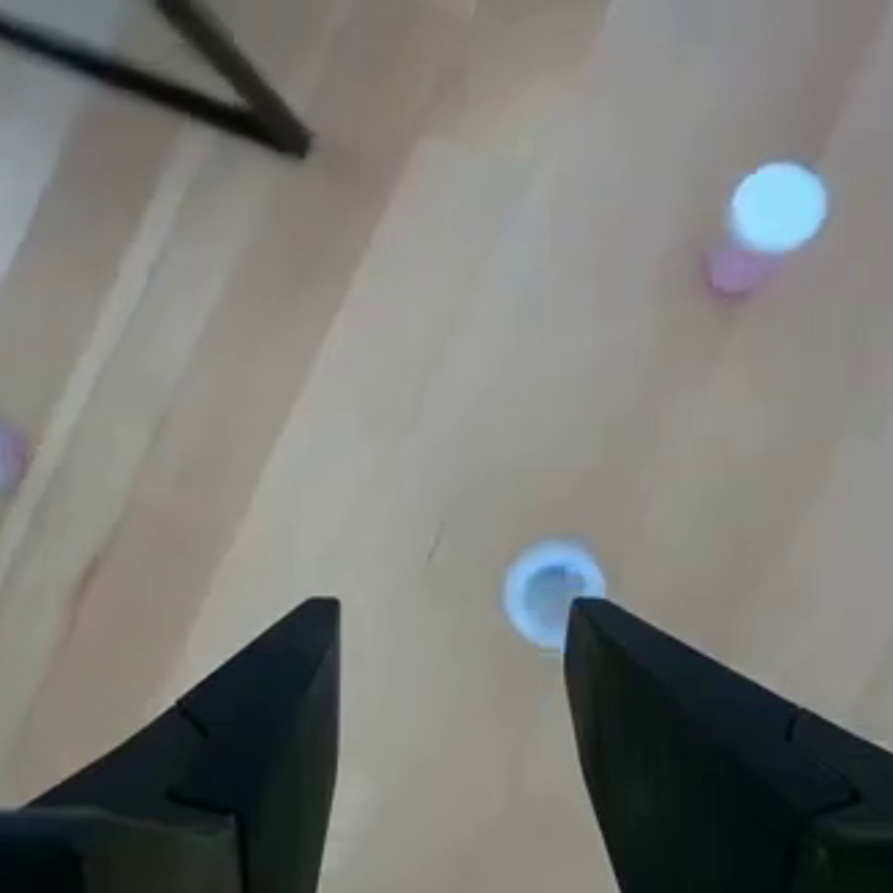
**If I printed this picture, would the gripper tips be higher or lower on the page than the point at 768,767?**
Higher.

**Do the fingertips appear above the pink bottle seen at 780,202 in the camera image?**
No.

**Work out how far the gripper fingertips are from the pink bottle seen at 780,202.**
0.220 meters.

